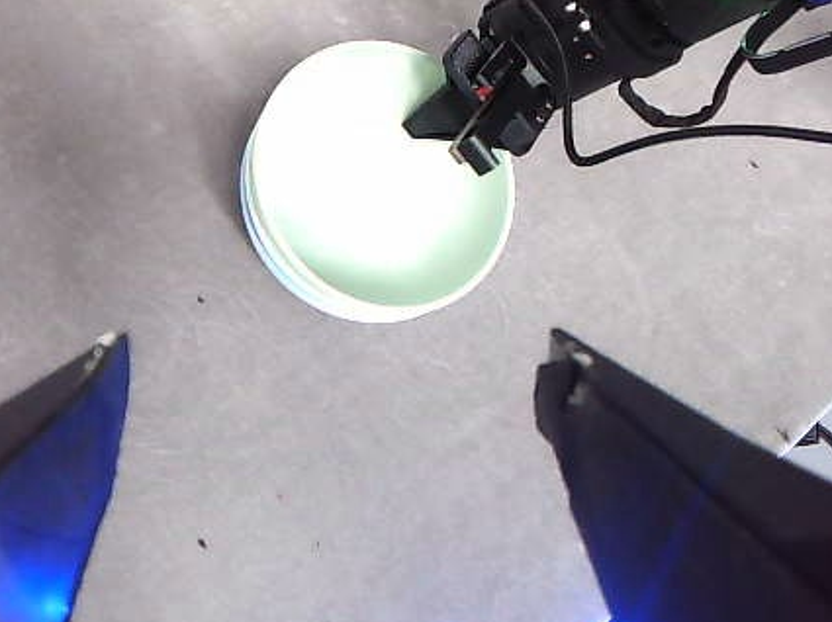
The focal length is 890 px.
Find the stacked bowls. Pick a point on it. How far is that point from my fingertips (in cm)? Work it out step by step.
Where the fingertips would meet: at (337, 362), depth ~ 13.3 cm
Stacked bowls: at (372, 192), depth ~ 46.0 cm
Ahead = object depth - fingertip depth = 46.0 - 13.3 = 32.7 cm
Right of the fingertips ~ 1.8 cm
Down from the fingertips ~ -2.2 cm
Distance = sqrt(ahead**2 + right**2 + down**2) = sqrt(32.7**2 + 1.8**2 + (-2.2)**2) = 32.8 cm
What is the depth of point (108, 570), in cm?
43.1
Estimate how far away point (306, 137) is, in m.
0.46
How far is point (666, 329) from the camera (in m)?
0.51
